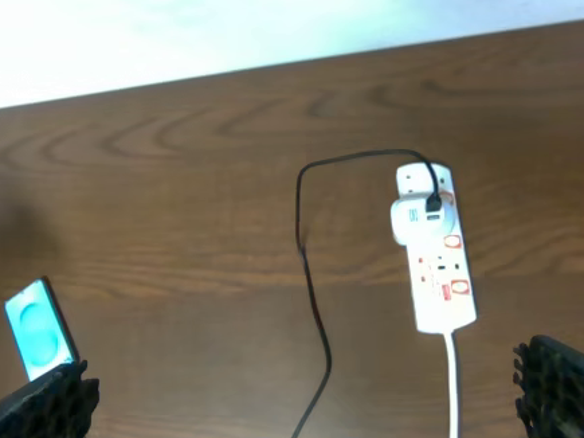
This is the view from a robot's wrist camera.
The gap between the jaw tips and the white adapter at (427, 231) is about 42.6 cm.
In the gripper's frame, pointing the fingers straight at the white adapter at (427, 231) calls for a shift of 15.5 cm to the right and 13.9 cm down.
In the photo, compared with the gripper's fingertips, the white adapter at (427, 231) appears higher.
